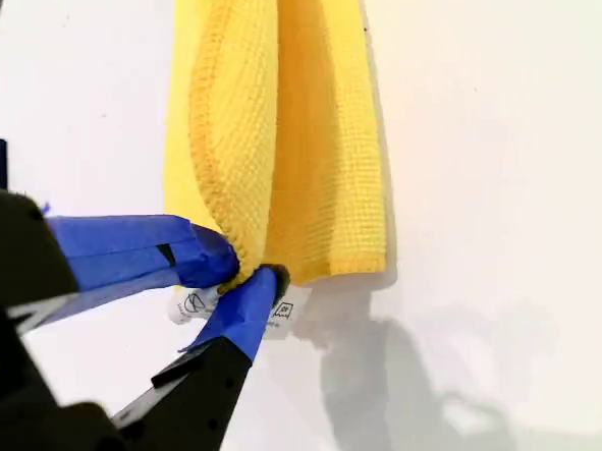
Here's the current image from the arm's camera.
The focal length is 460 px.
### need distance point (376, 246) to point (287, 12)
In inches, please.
3.9 inches

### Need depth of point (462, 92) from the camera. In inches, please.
5.9 inches

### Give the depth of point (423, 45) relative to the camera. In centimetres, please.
15.9 centimetres

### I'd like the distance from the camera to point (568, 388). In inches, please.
5.2 inches

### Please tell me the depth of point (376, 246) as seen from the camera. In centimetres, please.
16.4 centimetres

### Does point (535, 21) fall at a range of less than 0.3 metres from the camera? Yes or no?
yes

